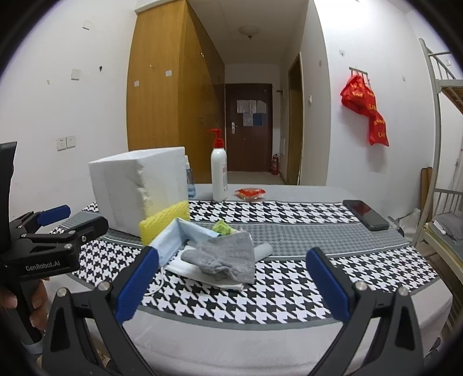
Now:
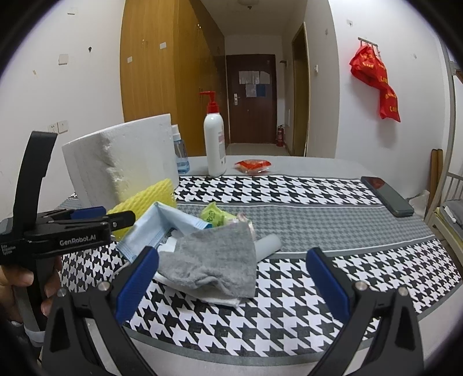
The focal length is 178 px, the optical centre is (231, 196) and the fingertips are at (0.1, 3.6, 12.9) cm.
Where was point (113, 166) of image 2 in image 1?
[143, 187]
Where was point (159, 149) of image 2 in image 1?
[175, 175]
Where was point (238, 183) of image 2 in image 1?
[238, 207]
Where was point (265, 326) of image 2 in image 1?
[262, 303]
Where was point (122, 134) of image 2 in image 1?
[150, 162]
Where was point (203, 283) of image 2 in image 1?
[219, 269]
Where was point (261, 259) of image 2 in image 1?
[258, 261]
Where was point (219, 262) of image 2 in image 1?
[229, 258]
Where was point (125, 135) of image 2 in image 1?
[152, 162]
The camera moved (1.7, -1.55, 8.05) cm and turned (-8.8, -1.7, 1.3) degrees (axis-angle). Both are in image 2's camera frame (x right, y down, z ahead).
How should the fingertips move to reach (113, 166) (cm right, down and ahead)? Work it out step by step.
Same point in image 1: (143, 187)
Lens distortion: too large to triangulate
Depth ≈ 20.5 cm
Right of the camera ≈ -16.4 cm
Down from the camera ≈ -4.2 cm
From the fingertips = (right, down, depth) − fingertips = (-16.4, -4.2, 20.5) − (0.1, 3.6, 12.9) = (-16.5, -7.8, 7.6) cm
Would closing now pinch that exact spot? no
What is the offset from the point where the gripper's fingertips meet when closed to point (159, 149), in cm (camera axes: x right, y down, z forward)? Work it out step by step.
Same point in image 1: (175, 175)
Lens distortion: too large to triangulate
Depth ≈ 30.3 cm
Right of the camera ≈ -13.4 cm
Down from the camera ≈ -8.9 cm
From the fingertips = (right, down, depth) − fingertips = (-13.4, -8.9, 30.3) − (0.1, 3.6, 12.9) = (-13.5, -12.5, 17.4) cm
Would closing now pinch that exact spot? no
